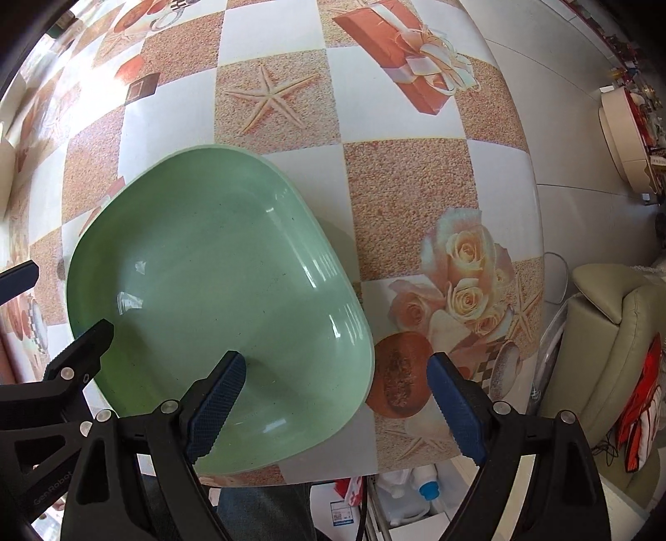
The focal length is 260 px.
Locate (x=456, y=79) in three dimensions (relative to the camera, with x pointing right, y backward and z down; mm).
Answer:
(69, -98, -116)

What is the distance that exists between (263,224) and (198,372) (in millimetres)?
78

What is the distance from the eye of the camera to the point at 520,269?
0.382 ft

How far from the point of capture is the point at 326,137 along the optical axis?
10.0cm

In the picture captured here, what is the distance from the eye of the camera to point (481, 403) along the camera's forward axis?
0.067 m

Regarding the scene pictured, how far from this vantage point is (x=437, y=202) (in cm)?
10.9

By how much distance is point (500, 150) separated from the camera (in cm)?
10.6

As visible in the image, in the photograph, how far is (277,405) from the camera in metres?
0.113

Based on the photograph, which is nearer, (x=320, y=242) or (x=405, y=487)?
(x=320, y=242)

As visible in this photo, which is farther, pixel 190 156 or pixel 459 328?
pixel 459 328

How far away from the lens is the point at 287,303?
108 millimetres

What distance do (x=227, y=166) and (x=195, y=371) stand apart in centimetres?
9.6

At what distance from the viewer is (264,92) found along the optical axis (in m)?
0.093

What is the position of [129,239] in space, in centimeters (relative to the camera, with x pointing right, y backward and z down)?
(-9.8, -9.3, -2.1)

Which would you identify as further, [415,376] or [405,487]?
[405,487]

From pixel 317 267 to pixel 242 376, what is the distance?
57mm

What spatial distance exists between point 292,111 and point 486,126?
0.338ft

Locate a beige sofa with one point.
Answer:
[616,342]
